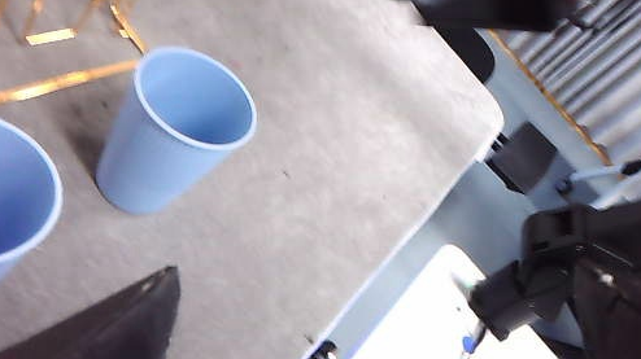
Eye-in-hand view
the pale blue cup @ (188, 112) side-to-side offset relative to the gripper	Left 134 mm.
remaining end effector advance to the pale blue cup @ (188, 112)	289 mm.
